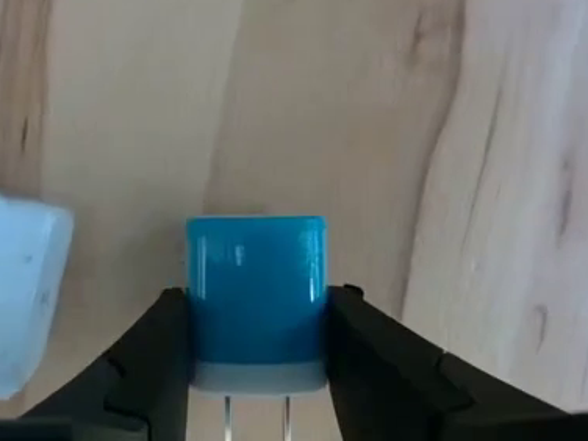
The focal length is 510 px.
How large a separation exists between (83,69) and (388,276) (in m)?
0.09

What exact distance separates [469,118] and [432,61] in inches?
0.70

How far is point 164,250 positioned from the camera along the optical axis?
123mm

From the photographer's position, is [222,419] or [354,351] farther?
[222,419]

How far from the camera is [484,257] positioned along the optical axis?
0.14 meters

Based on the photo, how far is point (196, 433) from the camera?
12.6 cm

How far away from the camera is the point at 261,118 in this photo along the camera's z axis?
12.8 centimetres

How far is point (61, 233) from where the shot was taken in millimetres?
101

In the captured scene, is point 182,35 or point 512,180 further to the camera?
point 512,180

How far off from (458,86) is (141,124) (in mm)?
82

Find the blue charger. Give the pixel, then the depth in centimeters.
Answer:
[255, 301], 9.7 centimeters

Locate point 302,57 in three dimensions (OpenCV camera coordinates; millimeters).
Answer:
(2, -41, 130)

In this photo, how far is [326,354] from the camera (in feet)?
0.33

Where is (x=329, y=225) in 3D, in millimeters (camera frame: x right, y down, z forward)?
(8, 1, 133)

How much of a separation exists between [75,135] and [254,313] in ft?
0.20

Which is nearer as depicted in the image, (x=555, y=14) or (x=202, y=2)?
(x=202, y=2)

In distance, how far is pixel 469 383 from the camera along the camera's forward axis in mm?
69

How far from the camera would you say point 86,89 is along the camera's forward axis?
117 millimetres
